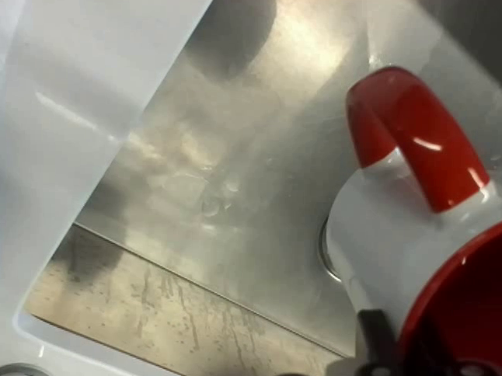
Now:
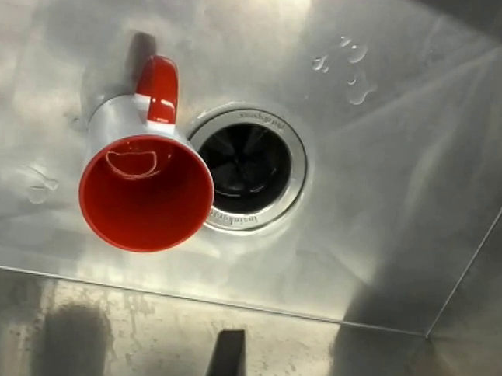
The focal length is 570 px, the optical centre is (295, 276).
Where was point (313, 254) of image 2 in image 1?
hidden
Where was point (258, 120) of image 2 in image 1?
hidden
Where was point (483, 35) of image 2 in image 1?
out of view
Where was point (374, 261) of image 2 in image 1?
hidden
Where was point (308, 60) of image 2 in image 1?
hidden
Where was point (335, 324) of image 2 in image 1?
out of view
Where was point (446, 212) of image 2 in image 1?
out of view
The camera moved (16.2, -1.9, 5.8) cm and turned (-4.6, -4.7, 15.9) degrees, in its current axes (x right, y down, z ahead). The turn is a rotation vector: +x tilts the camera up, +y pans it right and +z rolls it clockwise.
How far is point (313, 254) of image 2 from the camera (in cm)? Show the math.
Same point in image 1: hidden, so can't triangulate
Depth ≈ 59.6 cm
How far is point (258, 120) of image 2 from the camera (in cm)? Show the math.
Same point in image 1: hidden, so can't triangulate
Depth ≈ 50.0 cm
